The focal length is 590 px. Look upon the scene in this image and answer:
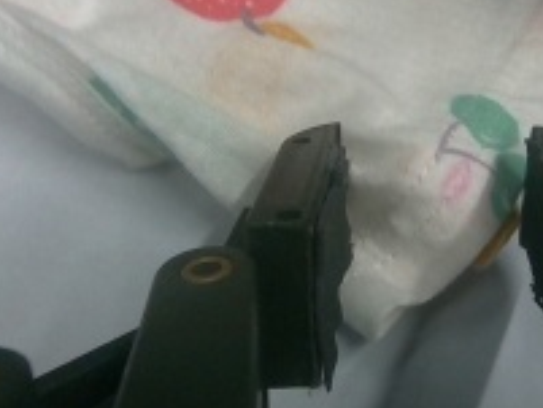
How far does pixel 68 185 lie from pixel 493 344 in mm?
83

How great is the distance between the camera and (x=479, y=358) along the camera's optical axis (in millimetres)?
104

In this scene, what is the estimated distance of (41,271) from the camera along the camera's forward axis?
0.360 feet

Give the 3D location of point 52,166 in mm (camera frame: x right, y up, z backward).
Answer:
(-40, 7, -118)

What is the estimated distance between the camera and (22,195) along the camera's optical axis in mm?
115

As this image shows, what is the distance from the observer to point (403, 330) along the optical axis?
0.333ft

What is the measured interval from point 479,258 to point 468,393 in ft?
0.080

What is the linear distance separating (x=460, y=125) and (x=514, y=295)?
0.033 meters

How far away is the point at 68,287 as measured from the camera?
0.357 ft

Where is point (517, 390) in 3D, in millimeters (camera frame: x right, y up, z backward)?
(44, -34, -101)

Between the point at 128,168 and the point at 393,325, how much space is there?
5.4cm

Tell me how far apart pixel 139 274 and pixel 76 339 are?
0.045ft

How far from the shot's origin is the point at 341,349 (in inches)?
4.01

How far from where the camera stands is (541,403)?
100 mm

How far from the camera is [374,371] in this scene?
0.337ft

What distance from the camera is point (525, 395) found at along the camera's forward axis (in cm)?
10.1

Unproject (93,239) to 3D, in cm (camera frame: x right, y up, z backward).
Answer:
(-3.1, -0.6, -11.2)
